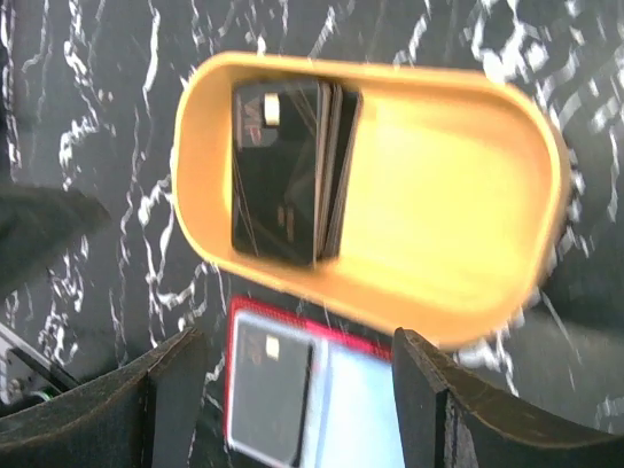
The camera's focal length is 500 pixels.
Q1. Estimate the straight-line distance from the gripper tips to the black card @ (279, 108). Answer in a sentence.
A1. The distance separating the black card @ (279, 108) from the fingertips is 13.3 cm.

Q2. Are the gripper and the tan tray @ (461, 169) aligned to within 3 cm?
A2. No

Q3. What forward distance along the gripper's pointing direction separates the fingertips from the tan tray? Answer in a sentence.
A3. Depth-wise, along the approach, the tan tray lies in front of the fingers by 9.5 cm.

